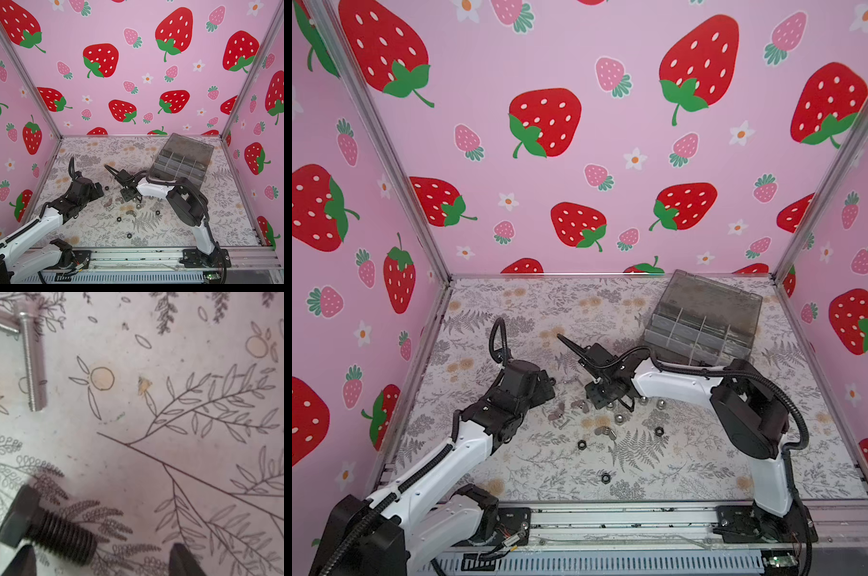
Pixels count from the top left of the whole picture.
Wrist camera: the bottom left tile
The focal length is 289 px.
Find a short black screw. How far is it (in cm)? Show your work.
Pixel: (48, 528)
Edges: (8, 510), (95, 555)
Span in pixels = √((95 − 8)² + (555 − 510)²) = 98 px
Actual span ≈ 3.4 cm
Depth = focal length × actual span / span in pixels = 289 × 3.4 / 98 = 10.0 cm
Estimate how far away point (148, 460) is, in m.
0.11
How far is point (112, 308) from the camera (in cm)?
10.5
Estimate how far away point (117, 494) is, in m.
0.11
